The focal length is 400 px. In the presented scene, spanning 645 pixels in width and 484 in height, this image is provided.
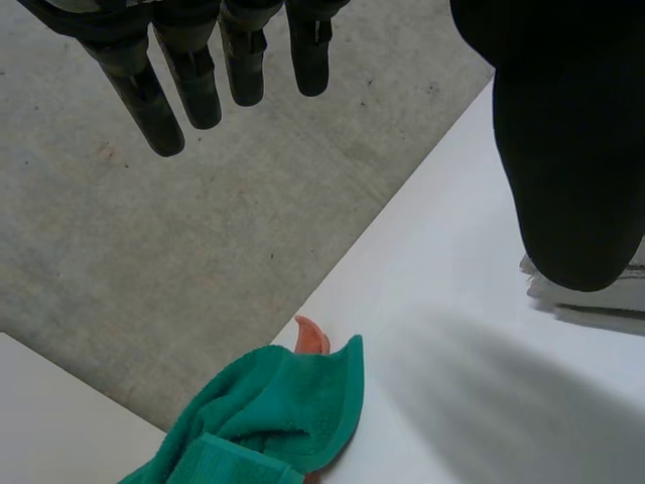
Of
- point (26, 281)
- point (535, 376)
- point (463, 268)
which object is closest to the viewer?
point (535, 376)

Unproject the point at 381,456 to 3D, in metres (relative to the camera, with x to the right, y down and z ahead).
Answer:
(0.045, 0.163, 0.304)

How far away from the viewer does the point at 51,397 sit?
57.7cm

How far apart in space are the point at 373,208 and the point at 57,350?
1.922ft

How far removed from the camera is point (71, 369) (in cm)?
65.2

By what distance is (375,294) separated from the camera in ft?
1.646

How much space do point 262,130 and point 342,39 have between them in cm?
20.9

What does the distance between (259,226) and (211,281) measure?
0.127m

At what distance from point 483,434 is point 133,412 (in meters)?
0.633

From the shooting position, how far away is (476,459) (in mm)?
241

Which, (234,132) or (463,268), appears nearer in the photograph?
(463,268)

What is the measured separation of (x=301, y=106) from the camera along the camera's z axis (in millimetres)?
676

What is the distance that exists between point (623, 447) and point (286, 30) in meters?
0.682

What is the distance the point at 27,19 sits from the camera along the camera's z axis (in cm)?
57.3

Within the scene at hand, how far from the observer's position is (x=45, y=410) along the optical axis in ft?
1.814

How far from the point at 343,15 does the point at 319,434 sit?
0.649 m

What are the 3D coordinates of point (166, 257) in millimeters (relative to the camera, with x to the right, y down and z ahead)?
(-262, 20, 661)

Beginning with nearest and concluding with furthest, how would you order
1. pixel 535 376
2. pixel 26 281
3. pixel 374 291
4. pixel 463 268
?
pixel 535 376 < pixel 463 268 < pixel 374 291 < pixel 26 281

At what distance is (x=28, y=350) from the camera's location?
615 millimetres

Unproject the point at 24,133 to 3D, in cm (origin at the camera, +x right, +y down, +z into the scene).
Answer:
(-45.0, -16.9, 59.1)

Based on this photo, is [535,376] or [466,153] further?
[466,153]

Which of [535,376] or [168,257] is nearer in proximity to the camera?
[535,376]

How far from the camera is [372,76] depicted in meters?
0.696
